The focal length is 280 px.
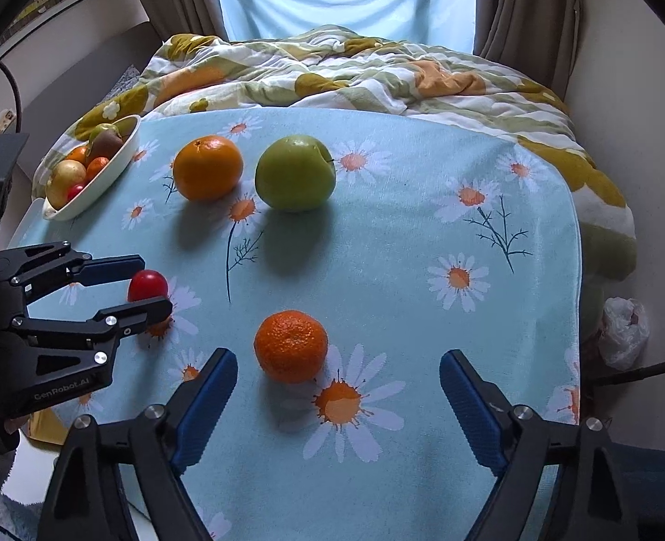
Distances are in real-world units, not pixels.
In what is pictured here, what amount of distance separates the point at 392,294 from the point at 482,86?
0.785 metres

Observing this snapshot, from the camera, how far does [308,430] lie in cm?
12.9

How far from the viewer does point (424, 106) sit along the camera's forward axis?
598 millimetres

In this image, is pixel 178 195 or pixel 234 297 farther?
pixel 178 195

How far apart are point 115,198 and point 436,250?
338 mm

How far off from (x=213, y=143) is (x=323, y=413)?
20.0 cm

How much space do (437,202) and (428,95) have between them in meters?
0.606

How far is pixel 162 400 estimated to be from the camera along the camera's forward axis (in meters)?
0.142

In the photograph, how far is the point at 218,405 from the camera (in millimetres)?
89

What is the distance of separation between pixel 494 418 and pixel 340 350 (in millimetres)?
94

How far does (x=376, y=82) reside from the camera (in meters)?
0.550

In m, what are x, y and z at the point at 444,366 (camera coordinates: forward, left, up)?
(0.106, -0.046, -0.040)

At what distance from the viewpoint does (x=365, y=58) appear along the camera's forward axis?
2.516 feet

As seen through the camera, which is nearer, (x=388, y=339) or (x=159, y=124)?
(x=388, y=339)

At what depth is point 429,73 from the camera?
0.607 metres

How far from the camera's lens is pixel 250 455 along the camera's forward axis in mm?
124

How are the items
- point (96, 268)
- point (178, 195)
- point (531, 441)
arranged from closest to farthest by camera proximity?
point (531, 441)
point (96, 268)
point (178, 195)

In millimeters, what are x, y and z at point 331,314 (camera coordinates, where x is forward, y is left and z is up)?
(161, 1, -25)

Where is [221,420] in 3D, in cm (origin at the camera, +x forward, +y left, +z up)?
(13.4, 6.3, -8.4)

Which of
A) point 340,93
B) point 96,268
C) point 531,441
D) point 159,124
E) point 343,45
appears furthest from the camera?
point 343,45

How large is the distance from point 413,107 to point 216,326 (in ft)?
2.210

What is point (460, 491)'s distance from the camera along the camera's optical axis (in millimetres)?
102

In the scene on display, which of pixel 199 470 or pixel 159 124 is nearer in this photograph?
pixel 199 470
